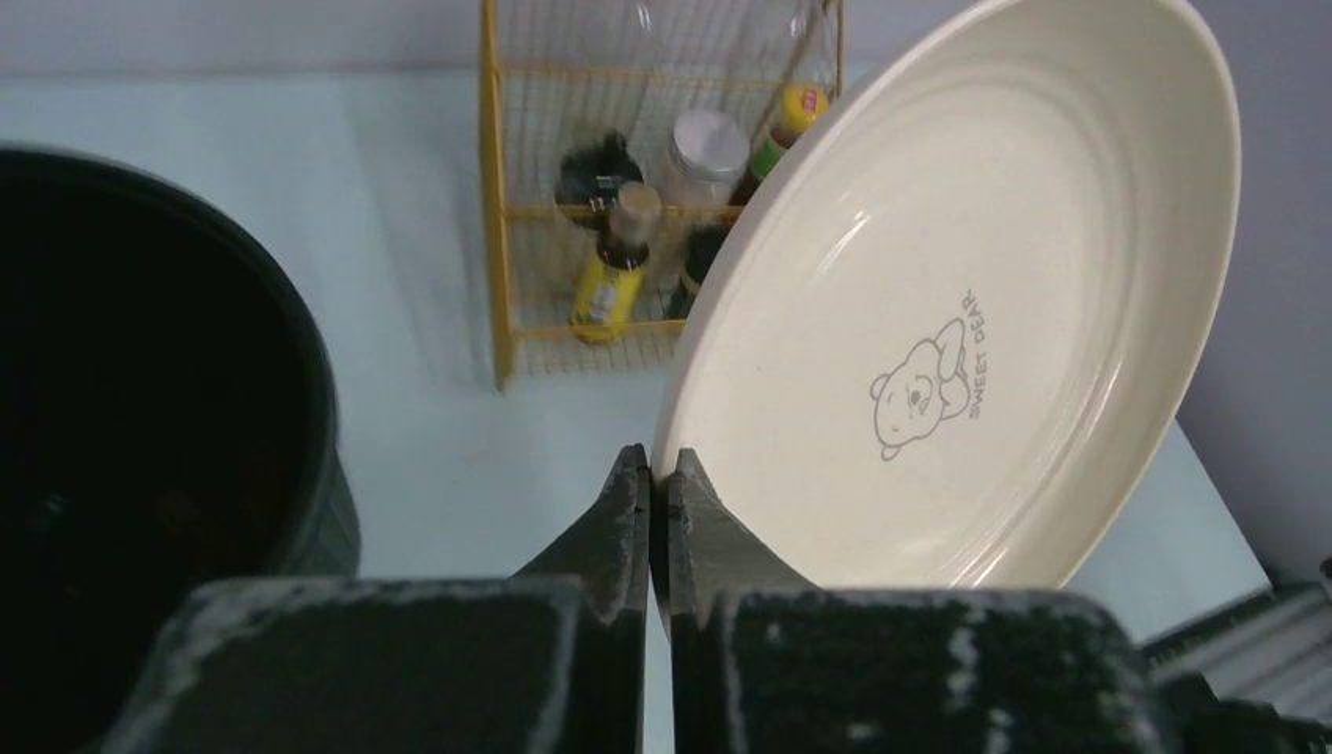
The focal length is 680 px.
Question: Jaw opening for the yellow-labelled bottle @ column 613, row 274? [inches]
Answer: Approximately 1.4 in.

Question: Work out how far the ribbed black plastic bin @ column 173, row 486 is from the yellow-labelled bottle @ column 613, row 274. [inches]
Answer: Approximately 12.8 in.

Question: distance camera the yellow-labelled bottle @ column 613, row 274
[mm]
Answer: Approximately 466 mm.

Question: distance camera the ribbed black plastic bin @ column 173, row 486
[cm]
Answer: Approximately 44.3 cm.

